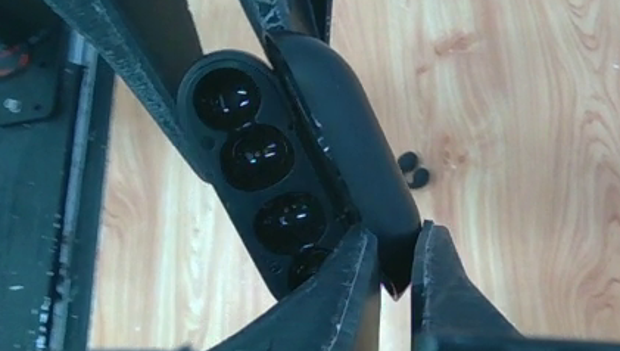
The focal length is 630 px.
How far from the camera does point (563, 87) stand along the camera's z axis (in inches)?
16.73

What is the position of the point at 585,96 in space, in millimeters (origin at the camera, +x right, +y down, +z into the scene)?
(192, -55, 417)

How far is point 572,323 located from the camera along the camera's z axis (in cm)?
37.3

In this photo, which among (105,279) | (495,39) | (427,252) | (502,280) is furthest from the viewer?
(105,279)

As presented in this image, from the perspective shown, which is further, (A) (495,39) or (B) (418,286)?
(A) (495,39)

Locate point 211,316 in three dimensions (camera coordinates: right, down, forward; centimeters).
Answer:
(-6.6, 9.8, 45.9)

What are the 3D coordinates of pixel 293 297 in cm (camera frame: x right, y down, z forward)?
(-0.2, 1.9, 10.1)

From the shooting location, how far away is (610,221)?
1.262 ft

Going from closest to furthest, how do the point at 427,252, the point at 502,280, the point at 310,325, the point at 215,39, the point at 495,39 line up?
the point at 310,325 < the point at 427,252 < the point at 502,280 < the point at 495,39 < the point at 215,39

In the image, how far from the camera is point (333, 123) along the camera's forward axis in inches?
5.22

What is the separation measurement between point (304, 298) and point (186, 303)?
38.6 cm

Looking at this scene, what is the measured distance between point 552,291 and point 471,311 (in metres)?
0.327

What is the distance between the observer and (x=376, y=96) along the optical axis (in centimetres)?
47.3

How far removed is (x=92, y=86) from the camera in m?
0.572

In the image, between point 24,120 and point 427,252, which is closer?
point 427,252

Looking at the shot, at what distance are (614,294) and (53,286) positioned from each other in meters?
0.407

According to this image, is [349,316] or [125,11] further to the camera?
[125,11]

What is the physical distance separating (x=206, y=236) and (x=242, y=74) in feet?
1.145

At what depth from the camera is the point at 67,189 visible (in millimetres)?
542

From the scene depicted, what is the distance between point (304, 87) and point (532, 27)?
0.366 m

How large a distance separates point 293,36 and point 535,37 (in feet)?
1.177

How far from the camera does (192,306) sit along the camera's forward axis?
18.40 inches

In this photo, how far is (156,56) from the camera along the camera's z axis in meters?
0.155
